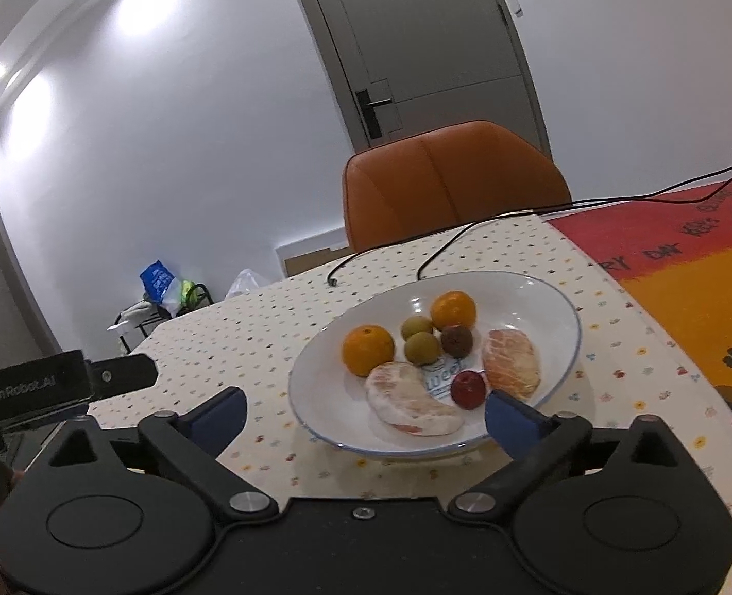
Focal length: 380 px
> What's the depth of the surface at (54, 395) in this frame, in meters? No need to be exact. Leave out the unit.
0.11
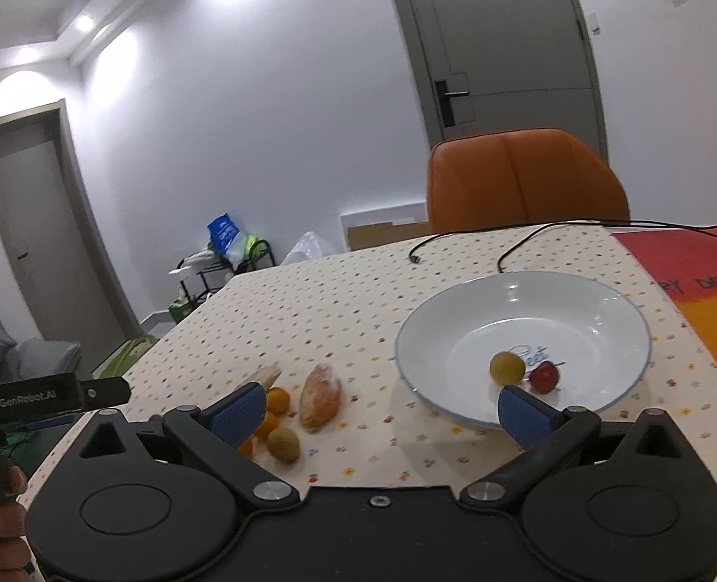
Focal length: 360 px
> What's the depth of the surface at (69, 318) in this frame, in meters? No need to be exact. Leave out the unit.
1.99
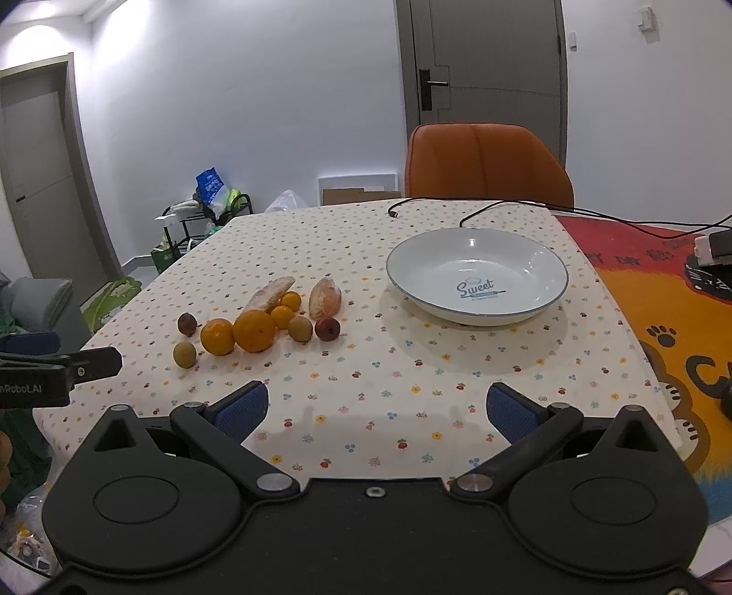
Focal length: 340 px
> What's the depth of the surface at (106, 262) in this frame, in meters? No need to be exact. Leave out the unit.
2.15
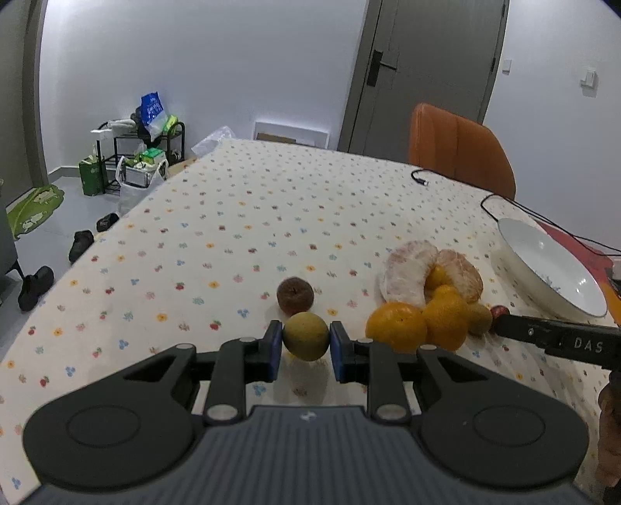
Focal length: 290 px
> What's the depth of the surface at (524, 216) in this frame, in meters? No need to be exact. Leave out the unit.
0.52
